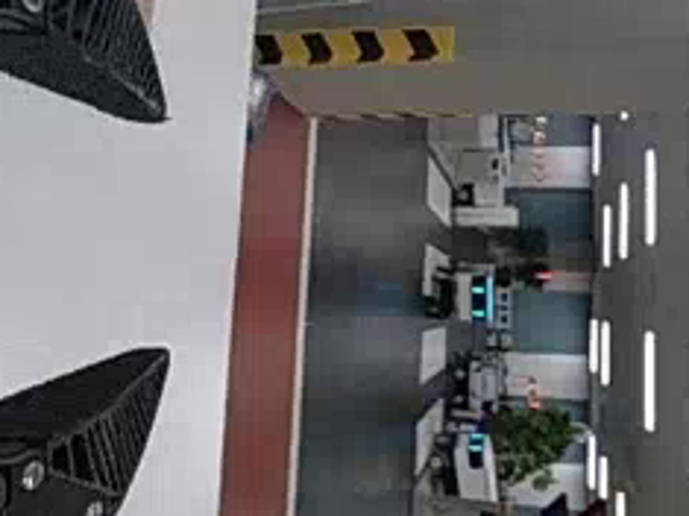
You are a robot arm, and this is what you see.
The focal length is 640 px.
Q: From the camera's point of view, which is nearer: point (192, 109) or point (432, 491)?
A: point (192, 109)
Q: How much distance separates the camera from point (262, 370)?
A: about 9.5 feet
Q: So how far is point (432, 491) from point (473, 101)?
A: about 18.2 feet
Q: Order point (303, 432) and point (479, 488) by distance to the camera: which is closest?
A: point (303, 432)
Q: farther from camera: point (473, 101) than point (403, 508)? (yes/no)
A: no
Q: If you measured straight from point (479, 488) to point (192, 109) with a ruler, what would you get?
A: about 22.5 feet
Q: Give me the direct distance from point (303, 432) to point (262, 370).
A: about 2.1 feet
